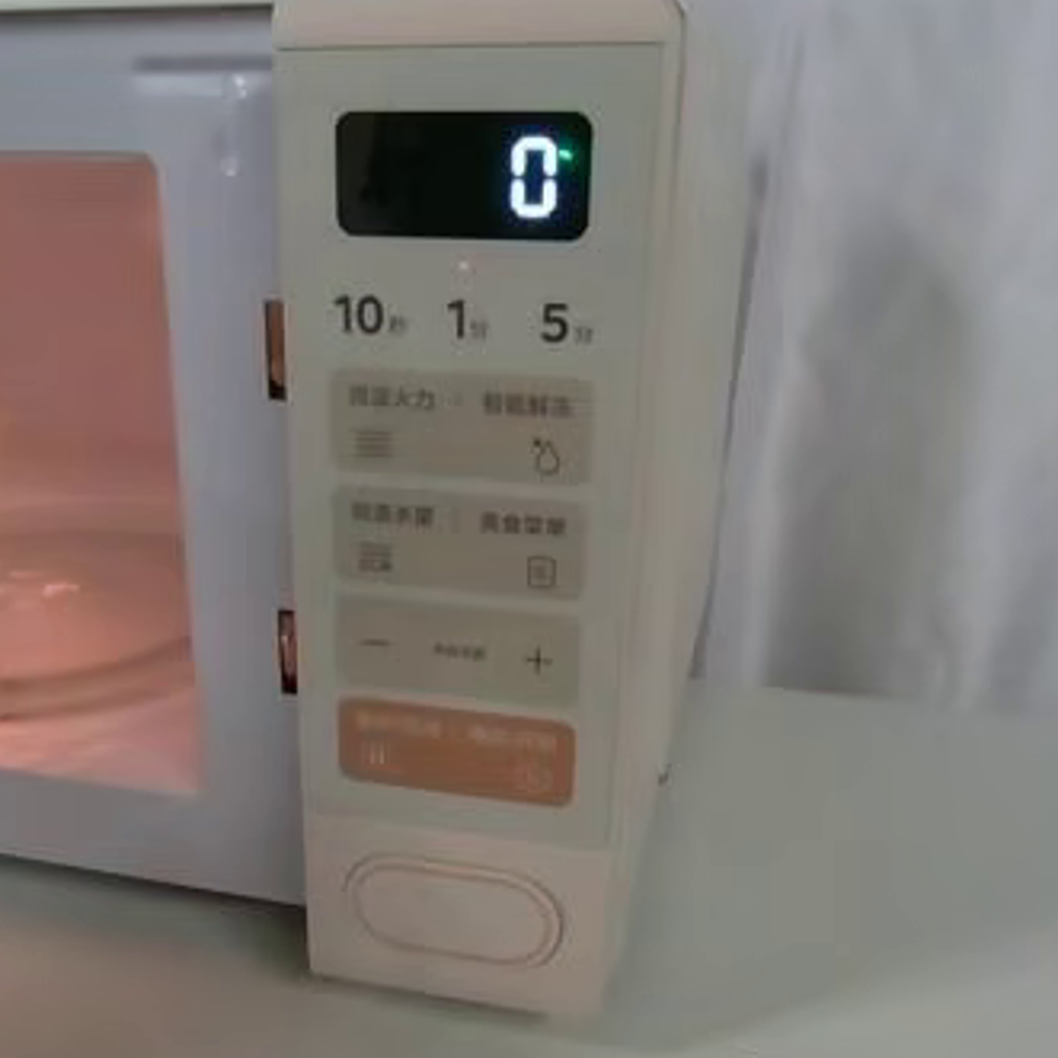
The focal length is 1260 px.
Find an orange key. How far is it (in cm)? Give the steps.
Position in the image: (458, 762)
Opposite edges: (336, 737), (574, 766)
Size in the image = √((574 - 336)² + (766 - 737)²) = 240 px
Real size ≈ 5.9 cm
Depth = focal length × real size / size in the image = 1260 × 5.9 / 240 = 31.0 cm
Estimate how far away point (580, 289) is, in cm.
25.6
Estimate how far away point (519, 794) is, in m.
0.306
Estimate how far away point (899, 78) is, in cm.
52.3
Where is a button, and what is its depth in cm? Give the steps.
Position in the image: (452, 909)
Opposite edges: (347, 896), (559, 925)
Size in the image = √((559 - 347)² + (925 - 896)²) = 214 px
Real size ≈ 5.6 cm
Depth = focal length × real size / size in the image = 1260 × 5.6 / 214 = 33.0 cm
